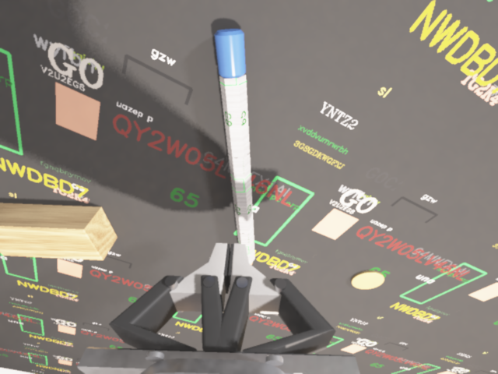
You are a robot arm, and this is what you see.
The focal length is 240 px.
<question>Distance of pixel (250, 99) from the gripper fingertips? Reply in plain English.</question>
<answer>I'd put it at 7.2 cm.</answer>
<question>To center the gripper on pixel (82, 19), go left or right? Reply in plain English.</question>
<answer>Confirmed: left.</answer>
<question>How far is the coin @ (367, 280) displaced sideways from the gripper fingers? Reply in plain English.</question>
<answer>9.7 cm right, approximately.</answer>
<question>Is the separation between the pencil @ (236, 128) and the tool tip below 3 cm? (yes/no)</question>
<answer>no</answer>
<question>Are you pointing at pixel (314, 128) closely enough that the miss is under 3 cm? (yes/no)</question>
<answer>no</answer>
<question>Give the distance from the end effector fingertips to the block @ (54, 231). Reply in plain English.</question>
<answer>It measures 10.5 cm.</answer>
